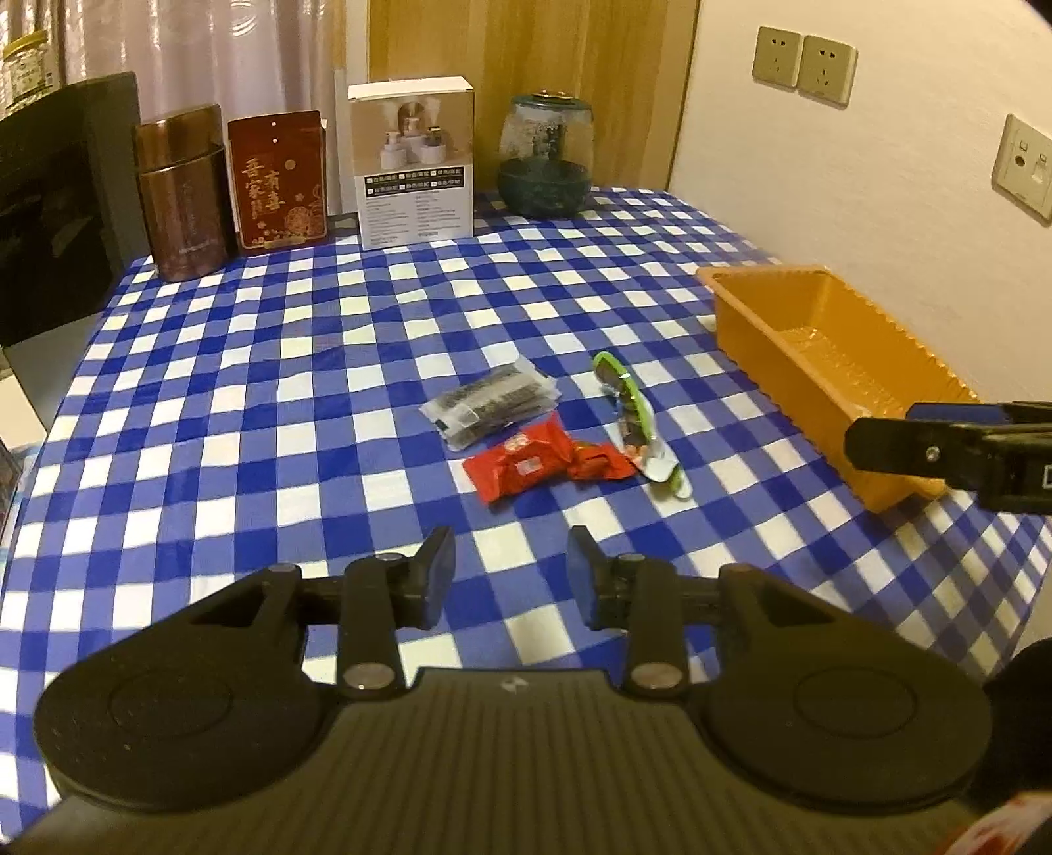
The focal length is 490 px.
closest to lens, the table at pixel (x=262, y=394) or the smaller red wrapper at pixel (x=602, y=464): smaller red wrapper
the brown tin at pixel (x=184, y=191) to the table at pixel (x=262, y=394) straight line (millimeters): 293
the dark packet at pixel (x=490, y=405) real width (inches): 1.5
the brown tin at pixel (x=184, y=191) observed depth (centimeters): 40.9
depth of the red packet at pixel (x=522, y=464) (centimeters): 28.5
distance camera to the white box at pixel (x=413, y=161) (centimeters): 47.8
